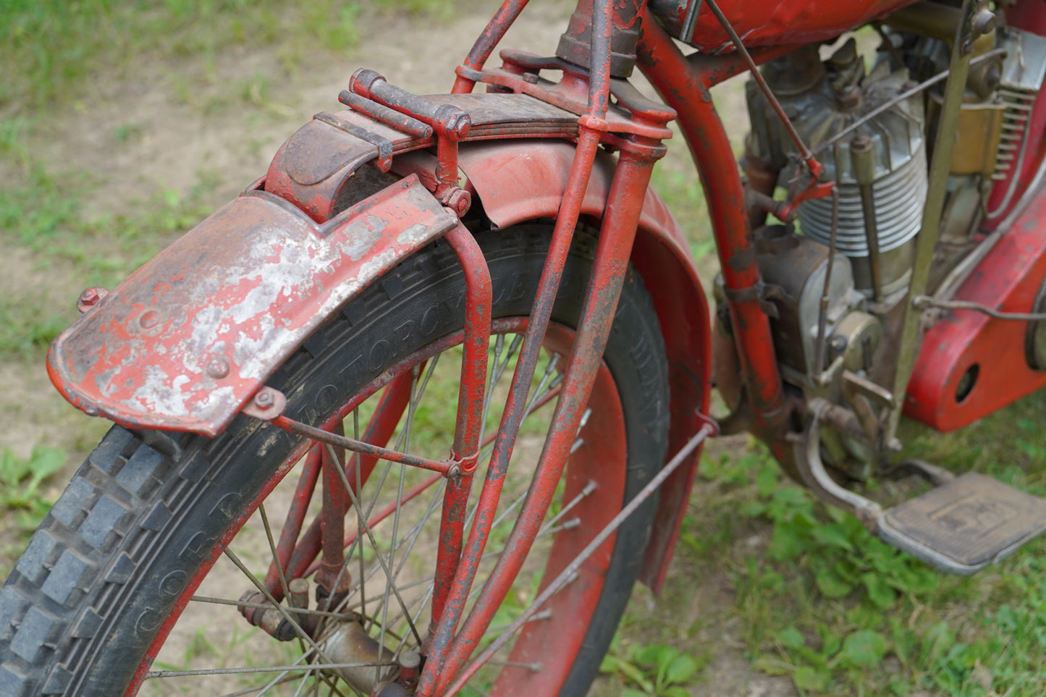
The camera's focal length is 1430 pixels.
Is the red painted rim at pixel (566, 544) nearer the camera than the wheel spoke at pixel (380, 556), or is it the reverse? Between the red painted rim at pixel (566, 544) and the wheel spoke at pixel (380, 556), the one more in the foreground is the wheel spoke.
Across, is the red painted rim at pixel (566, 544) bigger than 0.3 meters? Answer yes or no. yes
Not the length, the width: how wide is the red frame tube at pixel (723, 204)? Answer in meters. The red frame tube at pixel (723, 204) is roughly 0.03 meters across.
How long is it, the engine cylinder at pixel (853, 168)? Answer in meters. In real life, the engine cylinder at pixel (853, 168) is about 0.26 meters long.
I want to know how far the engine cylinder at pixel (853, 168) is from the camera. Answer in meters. The image puts the engine cylinder at pixel (853, 168) at a depth of 1.44 meters.
